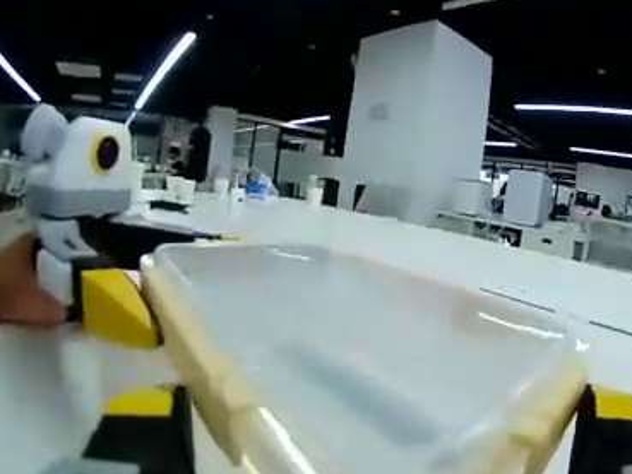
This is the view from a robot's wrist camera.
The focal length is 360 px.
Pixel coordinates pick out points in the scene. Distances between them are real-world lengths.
* **measured distance point (96, 279) to point (574, 305):** 540 millimeters
* **point (465, 199) distance from point (466, 106):** 1130 millimeters
* **farther one between point (466, 106) and point (96, 279):** point (466, 106)
* **point (574, 305) depth estimate:** 410 millimeters
* **point (465, 199) distance to camera:** 2716 millimeters
* **point (211, 225) depth estimate:** 795 millimeters
